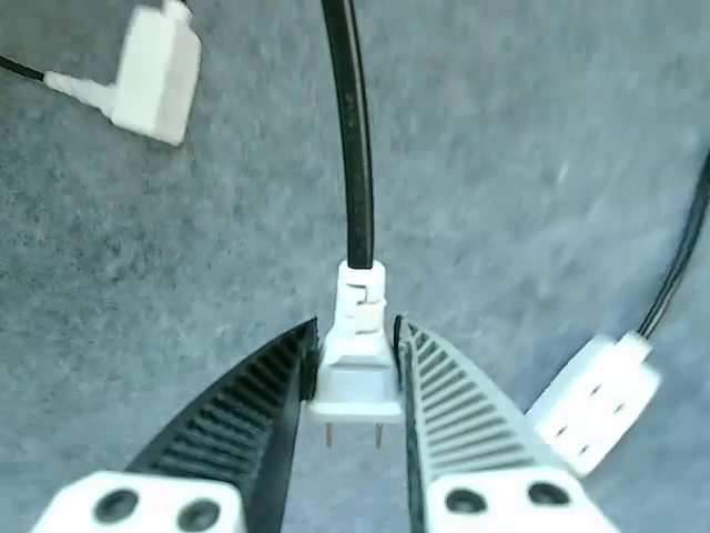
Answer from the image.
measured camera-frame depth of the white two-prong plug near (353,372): 0.116m
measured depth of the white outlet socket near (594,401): 0.207m
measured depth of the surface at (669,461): 0.218m
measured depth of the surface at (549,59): 0.205m
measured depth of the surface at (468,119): 0.213m
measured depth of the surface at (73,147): 0.245m
